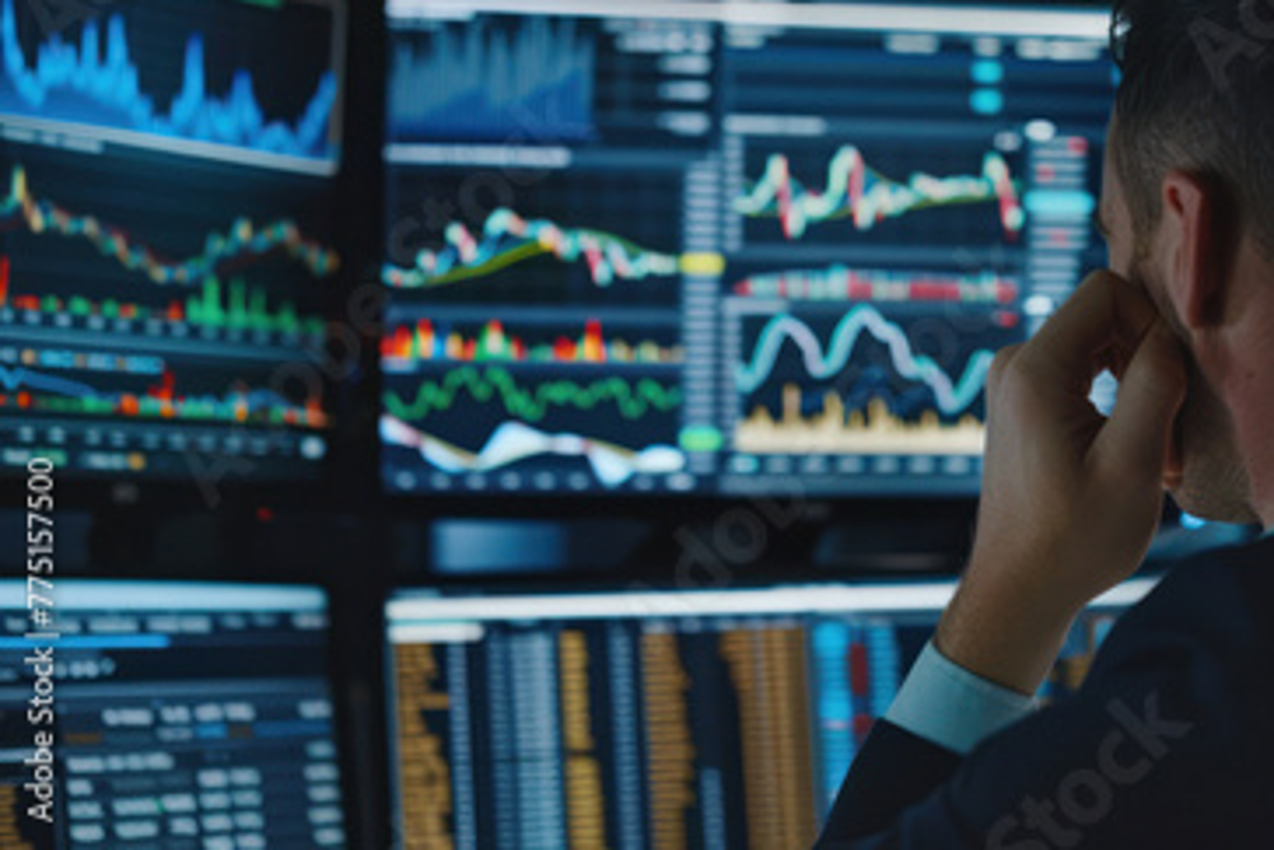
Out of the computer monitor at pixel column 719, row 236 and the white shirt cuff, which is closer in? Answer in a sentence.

Between the computer monitor at pixel column 719, row 236 and the white shirt cuff, the one closer to the camera is the white shirt cuff.

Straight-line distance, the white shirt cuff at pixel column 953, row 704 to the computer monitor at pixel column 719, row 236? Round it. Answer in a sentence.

The segment joining the white shirt cuff at pixel column 953, row 704 and the computer monitor at pixel column 719, row 236 has a length of 0.6 meters.

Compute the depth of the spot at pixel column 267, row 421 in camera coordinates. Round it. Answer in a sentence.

From where the picture was taken, the spot at pixel column 267, row 421 is about 1.9 meters away.

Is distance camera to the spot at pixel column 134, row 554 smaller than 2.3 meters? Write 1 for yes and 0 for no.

1

